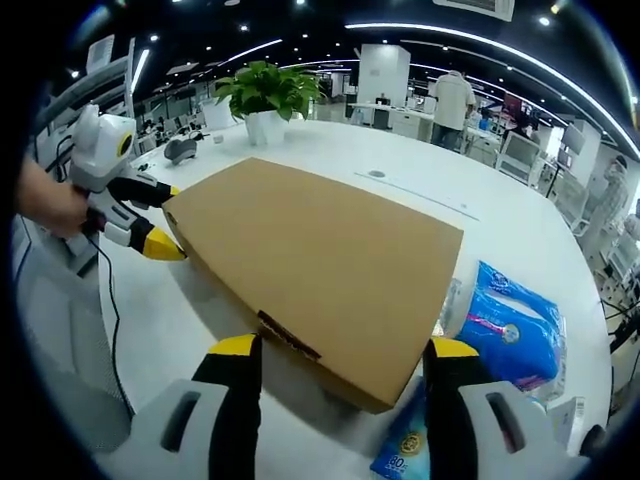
How much further from the camera does the potted plant located at x=265, y=95 appear to be than the spot at pixel x=284, y=175, in millimeters? Roughly is fine. Just the number.
292
Is distance camera to the spot at pixel x=342, y=65 smaller than 8000 mm?
Yep
How far does the camera sit from the spot at pixel x=483, y=142, in millimeters? Roughly is fine. Just the number.
2031
Has the spot at pixel x=264, y=272 got more than 200 mm of space between it and the camera?
Nope
Need to know how much deeper the spot at pixel x=513, y=277 is than the spot at pixel x=397, y=245. [millimeters] Roughly is fine. Just the number.
108
What's the depth to the spot at pixel x=240, y=319, in millimeters? Roughly is fine. Just the number.
190
What's the spatial distance between the potted plant located at x=265, y=95 and the spot at pixel x=240, y=319, in millimeters? Roughly is fine. Just the number.
632
